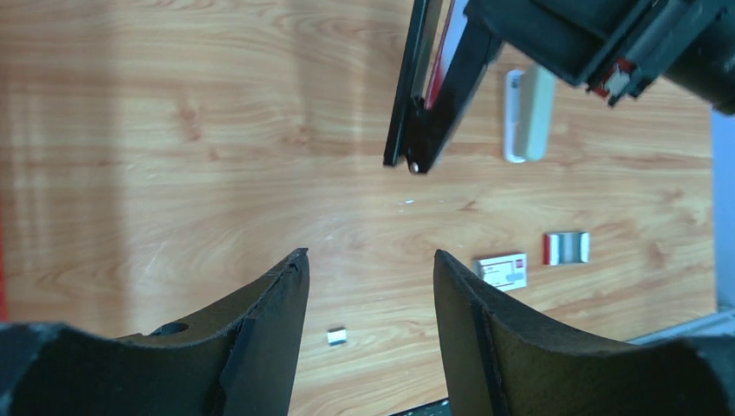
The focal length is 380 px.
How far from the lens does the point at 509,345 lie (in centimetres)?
6.9

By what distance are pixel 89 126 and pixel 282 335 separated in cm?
26.4

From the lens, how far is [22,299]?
25.3 centimetres

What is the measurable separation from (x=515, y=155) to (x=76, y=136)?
39.9 centimetres

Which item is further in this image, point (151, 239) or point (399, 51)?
point (399, 51)

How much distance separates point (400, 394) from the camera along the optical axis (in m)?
0.375

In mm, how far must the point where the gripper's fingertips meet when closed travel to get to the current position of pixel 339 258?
203

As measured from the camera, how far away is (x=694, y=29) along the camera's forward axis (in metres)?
0.157

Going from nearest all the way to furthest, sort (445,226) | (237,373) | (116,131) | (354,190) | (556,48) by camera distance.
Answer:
(237,373) → (556,48) → (116,131) → (354,190) → (445,226)

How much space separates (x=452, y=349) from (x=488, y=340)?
0.034 metres

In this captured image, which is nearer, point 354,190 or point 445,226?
point 354,190

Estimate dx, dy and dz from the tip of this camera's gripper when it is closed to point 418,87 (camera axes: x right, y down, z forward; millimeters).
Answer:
(30, -98, 96)

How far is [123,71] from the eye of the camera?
0.910 ft

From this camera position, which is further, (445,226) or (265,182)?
(445,226)

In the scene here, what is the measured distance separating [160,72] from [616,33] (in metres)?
0.302

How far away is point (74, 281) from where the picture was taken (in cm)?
26.5

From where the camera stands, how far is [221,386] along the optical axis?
6.0 cm

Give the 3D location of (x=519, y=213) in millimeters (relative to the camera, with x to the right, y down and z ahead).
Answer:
(171, 3, 440)

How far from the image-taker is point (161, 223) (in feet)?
0.945

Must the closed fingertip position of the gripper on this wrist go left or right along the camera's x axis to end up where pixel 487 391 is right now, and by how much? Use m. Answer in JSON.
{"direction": "right", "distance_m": 0.026}

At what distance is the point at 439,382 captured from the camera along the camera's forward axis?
39.4cm

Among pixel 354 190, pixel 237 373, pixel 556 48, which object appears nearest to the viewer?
pixel 237 373

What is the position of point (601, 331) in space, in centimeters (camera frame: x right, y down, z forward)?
(30.7, 16.3, 50.2)

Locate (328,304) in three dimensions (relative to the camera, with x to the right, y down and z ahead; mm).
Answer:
(-42, 86, 344)

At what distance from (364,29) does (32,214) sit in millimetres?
305

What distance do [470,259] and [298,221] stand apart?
7.63 inches

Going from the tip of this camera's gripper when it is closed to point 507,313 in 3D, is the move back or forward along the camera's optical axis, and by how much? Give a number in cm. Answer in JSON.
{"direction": "back", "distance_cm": 6.4}
